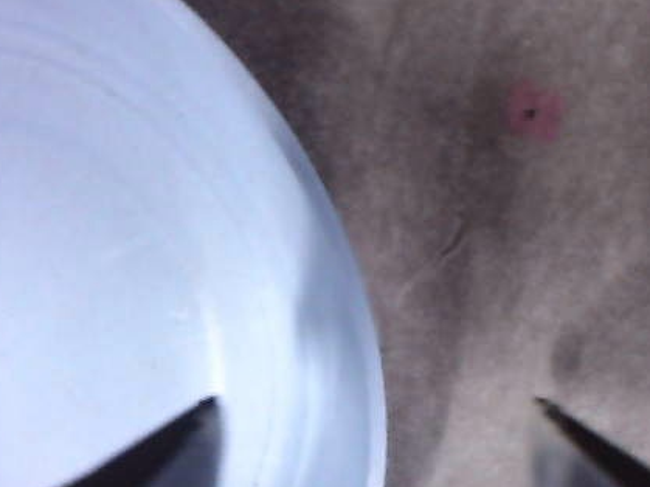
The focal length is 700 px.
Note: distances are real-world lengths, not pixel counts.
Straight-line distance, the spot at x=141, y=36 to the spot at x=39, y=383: 93 millimetres.
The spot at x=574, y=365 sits 147 millimetres from the camera.
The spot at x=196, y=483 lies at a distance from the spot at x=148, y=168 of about 79 millimetres.
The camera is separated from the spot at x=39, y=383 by 186 millimetres.
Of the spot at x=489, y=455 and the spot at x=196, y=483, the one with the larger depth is the spot at x=489, y=455.
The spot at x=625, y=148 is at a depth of 136 millimetres.
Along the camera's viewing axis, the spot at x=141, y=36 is 152 millimetres out.
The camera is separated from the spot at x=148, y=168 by 165 millimetres.
